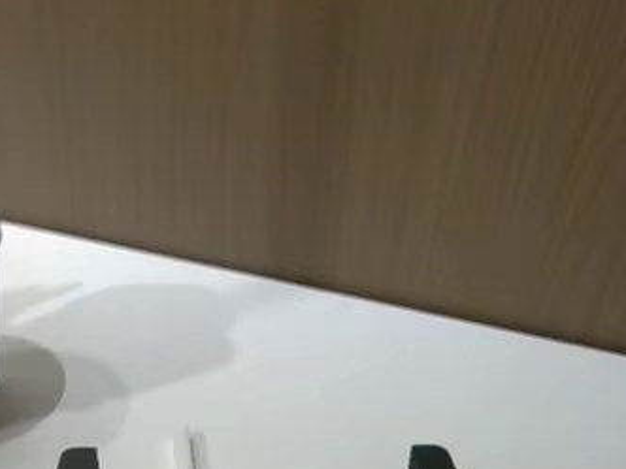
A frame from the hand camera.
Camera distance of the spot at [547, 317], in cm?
roughly 43.5 centimetres
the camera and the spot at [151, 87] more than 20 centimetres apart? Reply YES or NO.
YES
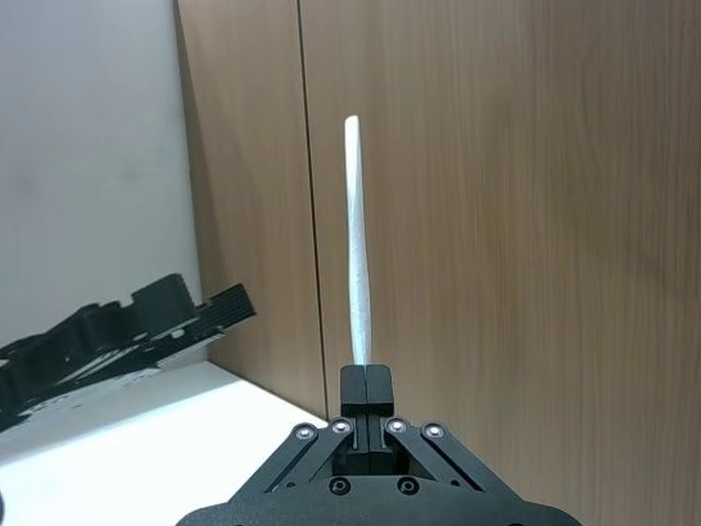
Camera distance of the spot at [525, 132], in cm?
roughly 39.1 centimetres
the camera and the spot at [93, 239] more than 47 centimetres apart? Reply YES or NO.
YES
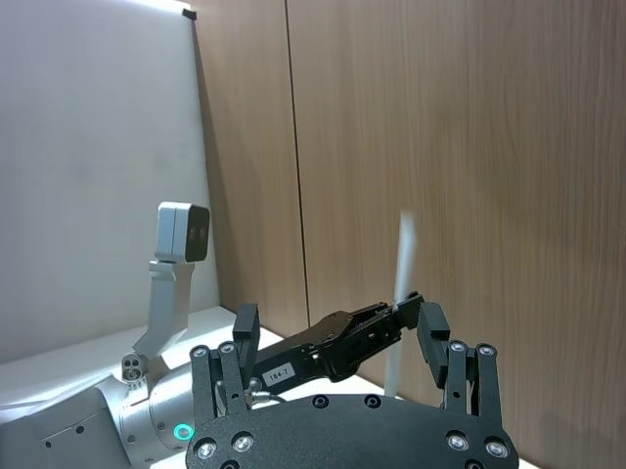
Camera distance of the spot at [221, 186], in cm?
roughly 85.2 centimetres
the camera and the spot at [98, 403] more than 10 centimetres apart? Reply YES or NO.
YES
